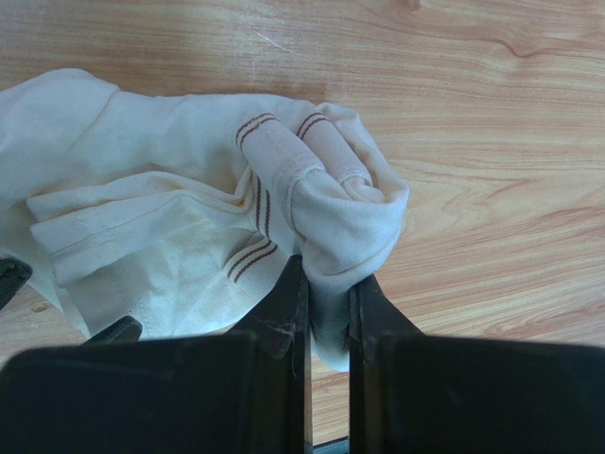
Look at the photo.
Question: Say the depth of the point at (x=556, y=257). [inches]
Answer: 9.8in

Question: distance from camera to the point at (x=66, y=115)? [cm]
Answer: 11.9cm

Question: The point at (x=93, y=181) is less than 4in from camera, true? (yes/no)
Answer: no

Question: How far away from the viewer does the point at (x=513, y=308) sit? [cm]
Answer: 26.3cm

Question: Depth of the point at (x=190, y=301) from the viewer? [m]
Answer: 0.159m

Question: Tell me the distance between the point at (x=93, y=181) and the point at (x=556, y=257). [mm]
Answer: 260mm

